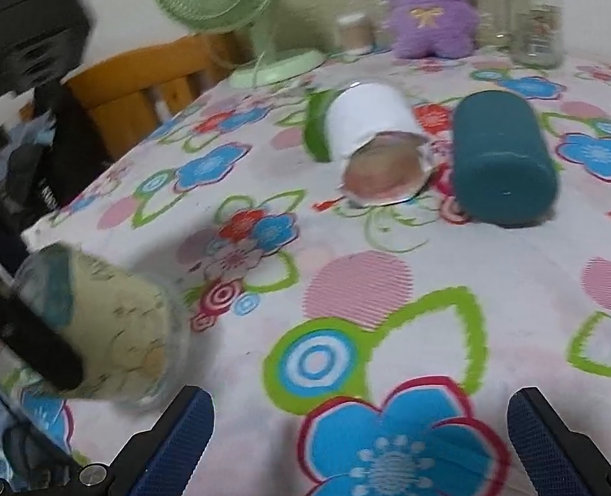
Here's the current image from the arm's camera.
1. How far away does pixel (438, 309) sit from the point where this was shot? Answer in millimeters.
Looks like 189 millimeters.
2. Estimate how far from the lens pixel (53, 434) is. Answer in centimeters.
About 19.1 centimeters.
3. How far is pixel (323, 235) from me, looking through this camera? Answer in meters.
The camera is 0.259 meters from pixel (323, 235).
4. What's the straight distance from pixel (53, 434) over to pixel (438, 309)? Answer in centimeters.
Looks like 24.0 centimeters.
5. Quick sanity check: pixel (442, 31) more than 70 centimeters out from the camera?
No.
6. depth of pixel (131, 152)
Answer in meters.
0.543 meters from the camera.
